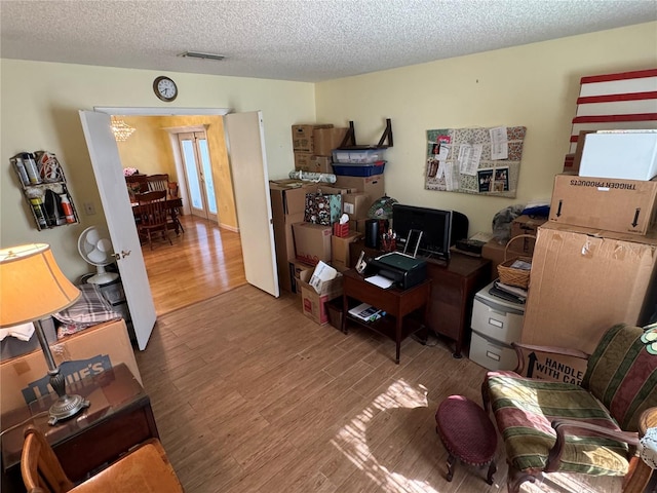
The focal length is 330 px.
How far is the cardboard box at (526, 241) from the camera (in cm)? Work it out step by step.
Endpoints: (531, 217), (515, 255)
True span ≈ 31.1 cm
Span in pixels = √((531 - 515)² + (255 - 217)²) = 41 px
Distance = focal length · true span / span in pixels = 330 · 31.1 / 41 = 250.3 cm
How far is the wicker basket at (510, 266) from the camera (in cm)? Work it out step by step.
Endpoints: (521, 234), (514, 287)
True span ≈ 36.8 cm
Span in pixels = √((521 - 514)² + (287 - 234)²) = 53 px
Distance = focal length · true span / span in pixels = 330 · 36.8 / 53 = 229.1 cm
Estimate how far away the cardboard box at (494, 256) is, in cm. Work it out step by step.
Endpoints: (497, 241), (492, 278)
True span ≈ 29.8 cm
Span in pixels = √((497 - 492)² + (278 - 241)²) = 37 px
Distance = focal length · true span / span in pixels = 330 · 29.8 / 37 = 265.8 cm
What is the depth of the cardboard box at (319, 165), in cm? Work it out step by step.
Endpoints: (308, 164), (331, 164)
True span ≈ 27.9 cm
Span in pixels = 331 - 308 = 23 px
Distance = focal length · true span / span in pixels = 330 · 27.9 / 23 = 400.3 cm
